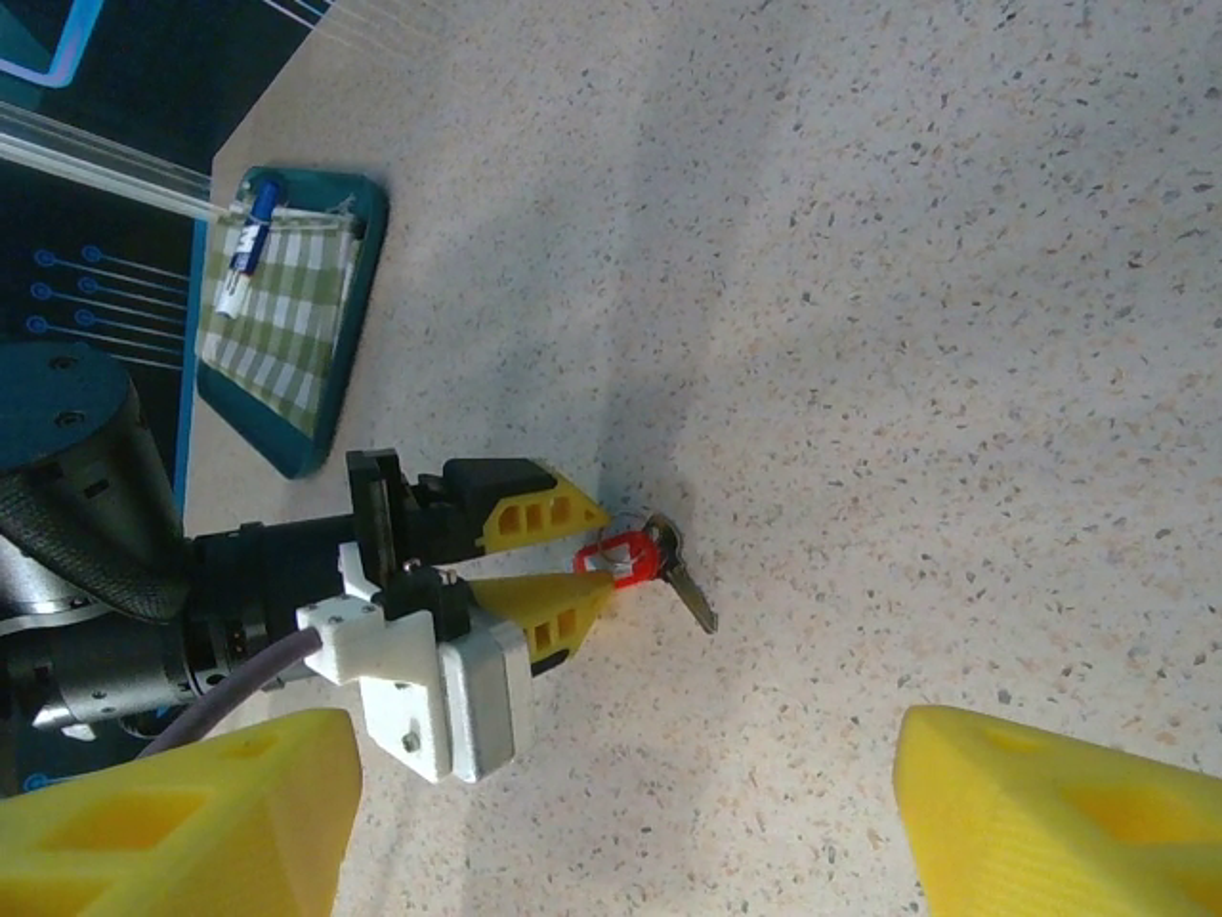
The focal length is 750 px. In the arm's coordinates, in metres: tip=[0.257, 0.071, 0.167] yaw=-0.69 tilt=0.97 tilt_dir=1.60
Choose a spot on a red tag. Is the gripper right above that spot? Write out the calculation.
Red tag: at (621, 556)
Going straight down, the gripper lands at: (1024, 676)
Gap right in the image ≈ -0.146 m
Gap up in the image ≈ 0.043 m
Image right, in the arm's axes = (cos(yaw), sin(yaw)) = (cos(-0.69), sin(-0.69)) = (0.771, -0.637)
Image up, in the arm's axes = (-sin(yaw), cos(yaw)) = (0.637, 0.771)
Move = gap right × image right + gap up × image up = -0.146 × (0.771, -0.637) + 0.043 × (0.637, 0.771) = (-0.085, 0.126) m
Goal = tip + move = (0.257, 0.071) + (-0.085, 0.126) = (0.172, 0.197) m
Distance to move = √((-0.085)² + 0.126²) = 0.152 m
Lined up (within 0.02 m)? 0.152 ≥ 0.02, so no
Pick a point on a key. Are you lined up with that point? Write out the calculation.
Key: at (684, 589)
Going straight down, the gripper lands at: (1024, 676)
Gap right in the image ≈ -0.119 m
Gap up in the image ≈ 0.029 m
Image right, in the arm's axes = (cos(yaw), sin(yaw)) = (cos(-0.69), sin(-0.69)) = (0.771, -0.637)
Image up, in the arm's axes = (-sin(yaw), cos(yaw)) = (0.637, 0.771)
Move = gap right × image right + gap up × image up = -0.119 × (0.771, -0.637) + 0.029 × (0.637, 0.771) = (-0.073, 0.098) m
Goal = tip + move = (0.257, 0.071) + (-0.073, 0.098) = (0.184, 0.169) m
Distance to move = √((-0.073)² + 0.098²) = 0.122 m
Lined up (within 0.02 m)? 0.122 ≥ 0.02, so no
